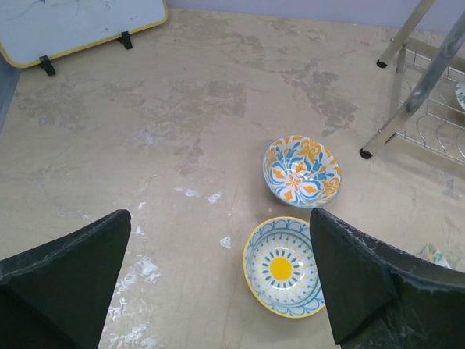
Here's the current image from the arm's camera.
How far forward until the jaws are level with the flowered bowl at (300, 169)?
10 inches
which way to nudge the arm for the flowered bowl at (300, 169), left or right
Right
